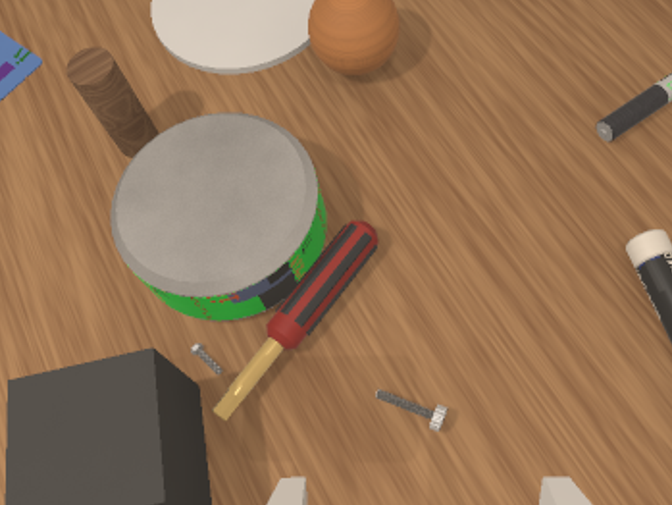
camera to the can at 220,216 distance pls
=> 0.261 m
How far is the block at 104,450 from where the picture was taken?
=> 0.210 m
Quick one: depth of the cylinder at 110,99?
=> 0.286 m
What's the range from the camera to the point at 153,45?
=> 0.353 m
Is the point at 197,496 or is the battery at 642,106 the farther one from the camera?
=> The battery at 642,106
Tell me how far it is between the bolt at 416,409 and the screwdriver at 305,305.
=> 0.059 m
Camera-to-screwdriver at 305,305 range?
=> 0.261 m
